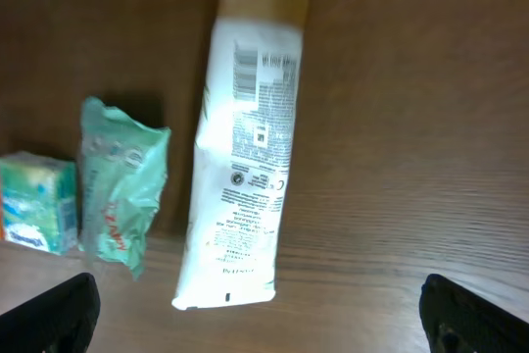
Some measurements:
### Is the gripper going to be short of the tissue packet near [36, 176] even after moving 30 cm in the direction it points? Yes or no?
no

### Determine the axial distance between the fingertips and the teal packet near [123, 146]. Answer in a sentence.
In the pointing direction, the distance still to close between the jaws and the teal packet near [123, 146] is 12.3 cm.

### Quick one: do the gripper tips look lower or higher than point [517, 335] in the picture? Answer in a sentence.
In the picture, the gripper tips appear higher than point [517, 335].

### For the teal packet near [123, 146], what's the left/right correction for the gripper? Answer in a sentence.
The lateral shift required before the jaws line up with the teal packet near [123, 146] is 8.6 cm left.

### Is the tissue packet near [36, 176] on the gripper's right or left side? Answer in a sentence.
With respect to the fingers, the tissue packet near [36, 176] is located on the left.

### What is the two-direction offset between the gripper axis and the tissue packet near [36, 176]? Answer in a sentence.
To center the tissue packet near [36, 176] on the tool axis, the gripper moves 16.4 cm left and 2.7 cm down.

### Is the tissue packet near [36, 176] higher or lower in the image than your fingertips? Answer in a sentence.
The tissue packet near [36, 176] is higher in the image.

